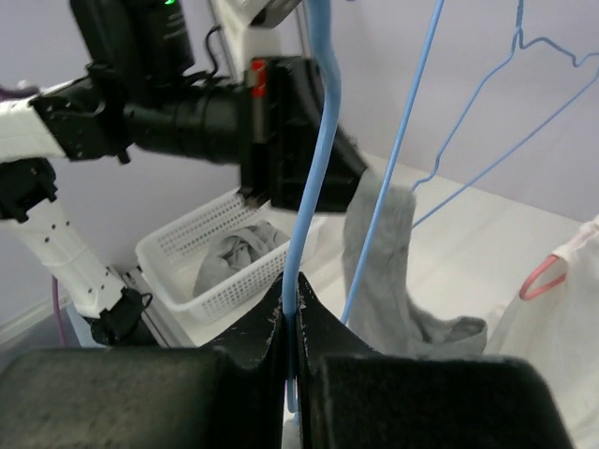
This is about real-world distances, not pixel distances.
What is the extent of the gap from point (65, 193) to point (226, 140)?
0.690m

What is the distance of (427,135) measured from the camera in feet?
2.944

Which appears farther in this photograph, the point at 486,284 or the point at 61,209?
the point at 486,284

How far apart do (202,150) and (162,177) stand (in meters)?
0.692

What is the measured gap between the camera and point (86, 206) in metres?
0.814

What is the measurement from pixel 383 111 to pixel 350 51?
17.3 cm

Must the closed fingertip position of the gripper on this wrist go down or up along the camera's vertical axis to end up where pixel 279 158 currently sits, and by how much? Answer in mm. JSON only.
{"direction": "up", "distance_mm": 65}

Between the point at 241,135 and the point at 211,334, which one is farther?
the point at 211,334

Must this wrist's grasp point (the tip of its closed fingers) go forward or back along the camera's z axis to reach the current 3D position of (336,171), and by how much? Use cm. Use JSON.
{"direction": "forward", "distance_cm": 9.4}

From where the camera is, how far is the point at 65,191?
0.774 metres

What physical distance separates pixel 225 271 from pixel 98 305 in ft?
0.707

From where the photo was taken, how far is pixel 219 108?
0.248 metres

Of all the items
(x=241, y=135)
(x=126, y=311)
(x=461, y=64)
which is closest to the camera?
(x=241, y=135)

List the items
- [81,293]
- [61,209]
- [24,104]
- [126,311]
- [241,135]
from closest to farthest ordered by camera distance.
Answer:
[241,135]
[24,104]
[61,209]
[81,293]
[126,311]

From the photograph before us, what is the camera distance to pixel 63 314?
0.800m

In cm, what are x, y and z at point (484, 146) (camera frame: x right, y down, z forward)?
(40.5, -17.8, 79.6)

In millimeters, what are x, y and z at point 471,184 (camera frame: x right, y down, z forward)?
(413, -103, 876)

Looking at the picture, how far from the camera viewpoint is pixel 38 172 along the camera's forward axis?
458mm

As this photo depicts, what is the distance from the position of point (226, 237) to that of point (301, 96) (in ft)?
1.865

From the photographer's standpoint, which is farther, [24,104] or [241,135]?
[24,104]

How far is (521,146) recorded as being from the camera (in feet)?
2.412

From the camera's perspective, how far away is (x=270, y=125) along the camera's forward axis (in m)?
0.227

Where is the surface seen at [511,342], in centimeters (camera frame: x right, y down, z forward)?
(18.3, 10.0, 31.4)

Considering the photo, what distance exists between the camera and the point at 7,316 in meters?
0.796

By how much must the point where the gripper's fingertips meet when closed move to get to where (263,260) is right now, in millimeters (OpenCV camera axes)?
(-61, 39, 513)

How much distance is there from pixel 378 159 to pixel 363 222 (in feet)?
2.785

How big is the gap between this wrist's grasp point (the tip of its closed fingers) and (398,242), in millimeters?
127
